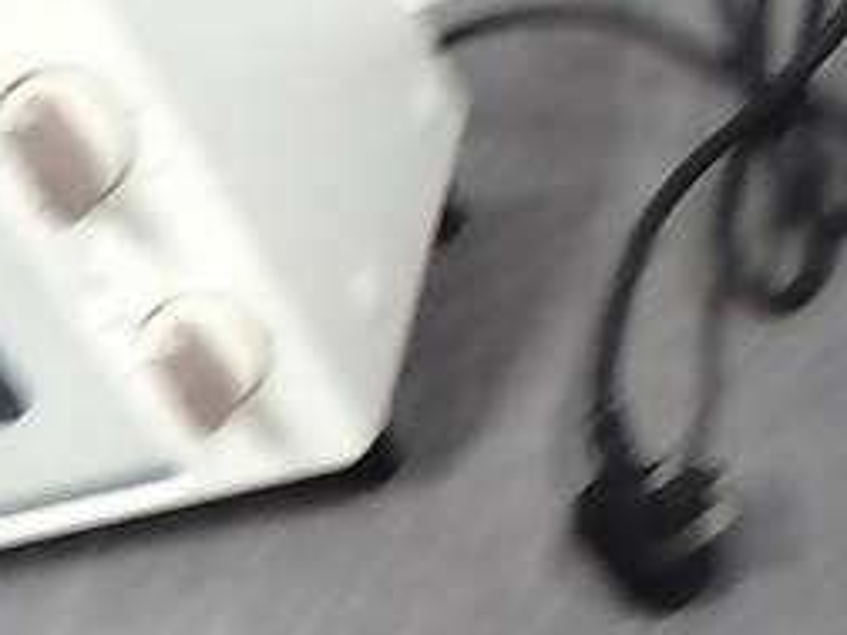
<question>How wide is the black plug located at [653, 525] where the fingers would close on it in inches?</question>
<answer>1.3 inches</answer>
